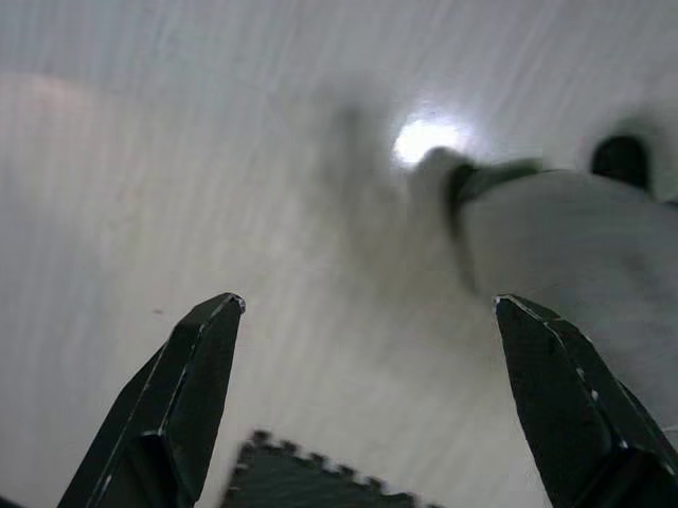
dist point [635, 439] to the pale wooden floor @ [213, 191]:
0.606 m
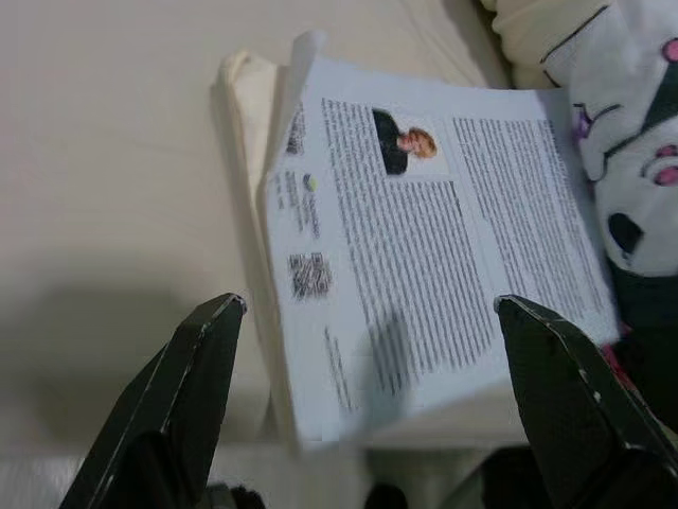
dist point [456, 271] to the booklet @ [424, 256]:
0.019 m
